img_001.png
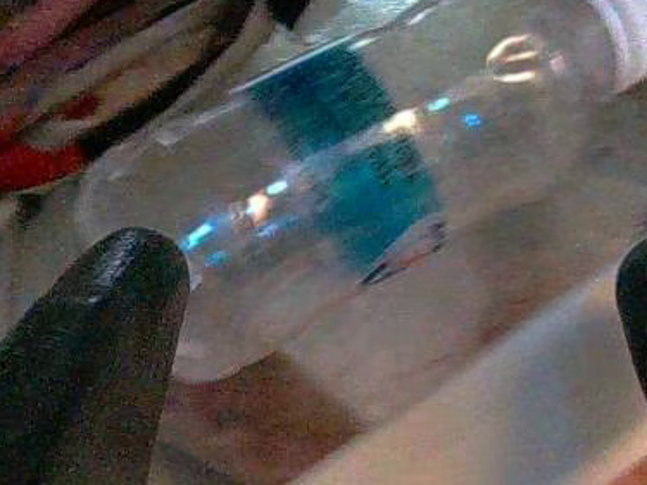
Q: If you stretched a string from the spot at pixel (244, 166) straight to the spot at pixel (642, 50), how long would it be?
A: Somewhere around 9.1cm.
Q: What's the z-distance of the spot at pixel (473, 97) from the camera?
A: It's about 15.2cm away.
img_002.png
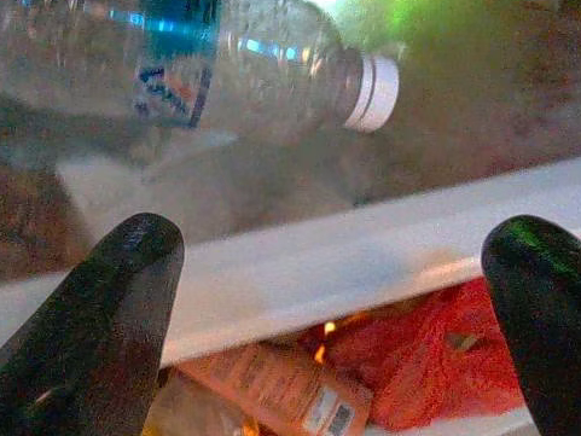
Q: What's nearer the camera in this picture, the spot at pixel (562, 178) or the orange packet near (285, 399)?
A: That would be the spot at pixel (562, 178).
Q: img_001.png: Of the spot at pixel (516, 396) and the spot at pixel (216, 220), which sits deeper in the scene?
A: The spot at pixel (216, 220), by depth.
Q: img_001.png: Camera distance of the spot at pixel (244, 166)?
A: The depth is 15.3cm.
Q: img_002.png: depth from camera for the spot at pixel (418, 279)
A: Around 14.3cm.
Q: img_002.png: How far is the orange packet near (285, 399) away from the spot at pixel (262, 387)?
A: Approximately 1.6cm.
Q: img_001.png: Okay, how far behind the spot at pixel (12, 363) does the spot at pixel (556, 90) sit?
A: Around 8.3cm deeper.
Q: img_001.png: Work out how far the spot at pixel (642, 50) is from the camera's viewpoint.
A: Maybe 15.0cm.
